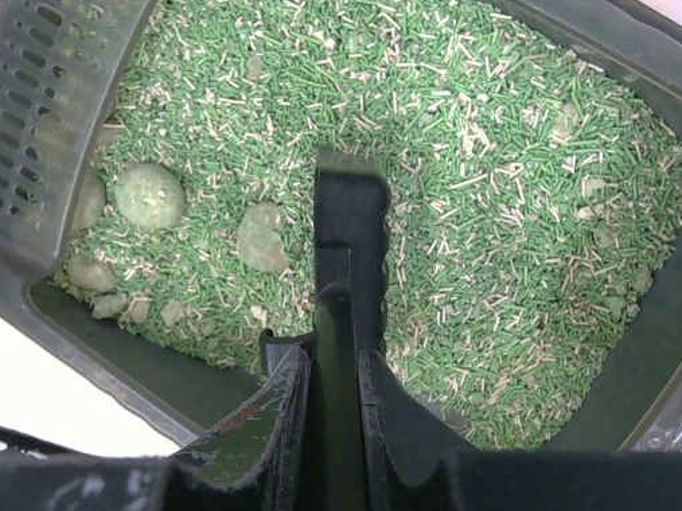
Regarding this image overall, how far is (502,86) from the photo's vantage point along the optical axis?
23.8 cm

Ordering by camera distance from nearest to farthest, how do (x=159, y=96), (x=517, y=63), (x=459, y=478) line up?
(x=459, y=478), (x=517, y=63), (x=159, y=96)

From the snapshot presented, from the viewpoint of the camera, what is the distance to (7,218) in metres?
0.26

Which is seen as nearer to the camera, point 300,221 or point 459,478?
point 459,478

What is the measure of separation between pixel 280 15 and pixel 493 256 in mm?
160

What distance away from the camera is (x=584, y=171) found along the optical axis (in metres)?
0.25

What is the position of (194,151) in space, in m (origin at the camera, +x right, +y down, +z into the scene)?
(-0.078, -0.055, 0.286)

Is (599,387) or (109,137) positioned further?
(109,137)

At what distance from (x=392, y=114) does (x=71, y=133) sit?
15.1 cm

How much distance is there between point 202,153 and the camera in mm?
286

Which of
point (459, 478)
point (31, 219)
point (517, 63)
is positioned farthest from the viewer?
point (31, 219)

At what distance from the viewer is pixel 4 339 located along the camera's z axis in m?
0.36

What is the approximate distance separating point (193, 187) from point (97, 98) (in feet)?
0.20

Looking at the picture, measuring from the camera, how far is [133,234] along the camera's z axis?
0.973 ft

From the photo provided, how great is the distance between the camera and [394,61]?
0.807ft

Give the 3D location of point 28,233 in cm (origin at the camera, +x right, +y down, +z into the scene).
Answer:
(-15.3, -1.1, 26.1)

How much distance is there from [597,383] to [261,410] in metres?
0.23

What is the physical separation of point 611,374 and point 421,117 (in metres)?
0.16

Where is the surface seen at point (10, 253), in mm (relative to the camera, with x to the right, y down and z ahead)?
(-162, -1, 259)

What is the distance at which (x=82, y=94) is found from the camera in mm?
249

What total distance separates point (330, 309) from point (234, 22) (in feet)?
0.60

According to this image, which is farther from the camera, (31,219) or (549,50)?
(31,219)

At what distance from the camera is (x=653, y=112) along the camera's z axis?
241mm
